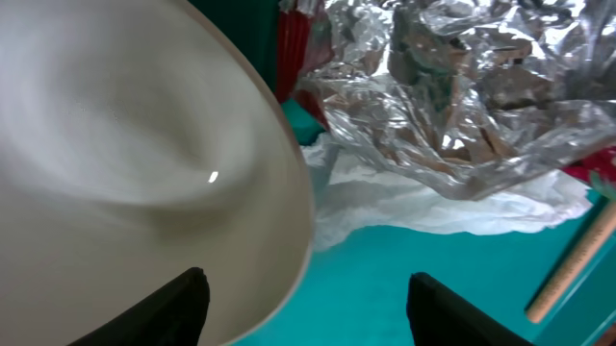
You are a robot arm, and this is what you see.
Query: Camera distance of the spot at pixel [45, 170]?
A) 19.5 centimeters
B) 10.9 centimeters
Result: B
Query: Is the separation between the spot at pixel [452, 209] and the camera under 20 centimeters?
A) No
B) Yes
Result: B
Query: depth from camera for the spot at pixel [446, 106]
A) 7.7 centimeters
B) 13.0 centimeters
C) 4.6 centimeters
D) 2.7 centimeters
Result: A
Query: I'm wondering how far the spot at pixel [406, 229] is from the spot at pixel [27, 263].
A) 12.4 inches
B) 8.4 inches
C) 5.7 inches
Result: C
